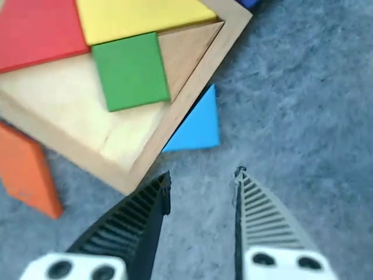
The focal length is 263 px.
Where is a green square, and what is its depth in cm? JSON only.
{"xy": [131, 69], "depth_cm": 14.5}
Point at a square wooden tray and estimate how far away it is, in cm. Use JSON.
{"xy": [226, 35], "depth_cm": 13.7}
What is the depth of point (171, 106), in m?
0.149
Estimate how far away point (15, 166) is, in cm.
15.9
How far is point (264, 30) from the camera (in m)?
0.140
